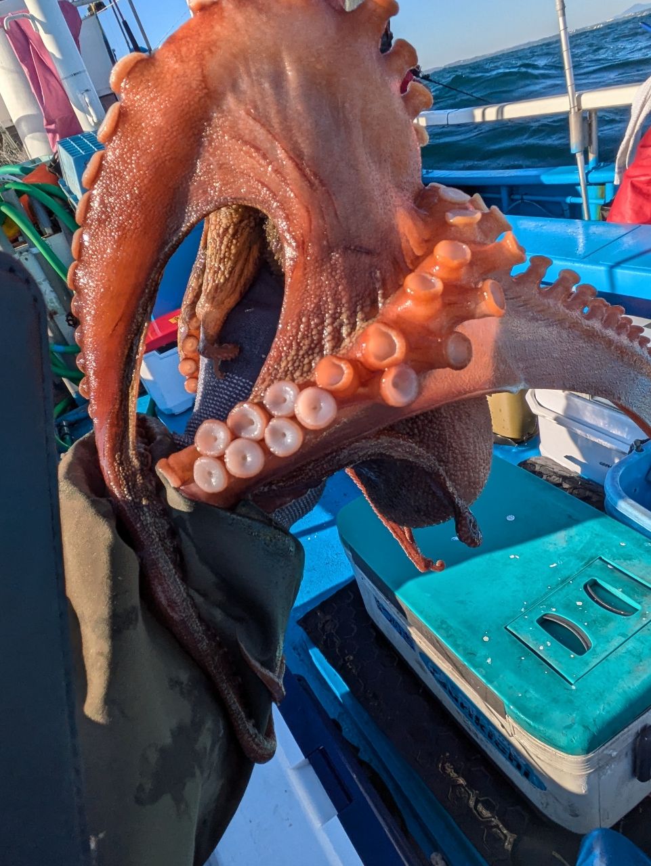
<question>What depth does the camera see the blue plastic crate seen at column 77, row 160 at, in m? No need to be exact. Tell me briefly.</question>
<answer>About 2.0 m from the camera.</answer>
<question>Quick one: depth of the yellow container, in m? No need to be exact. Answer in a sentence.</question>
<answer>Its depth is about 1.8 m.</answer>
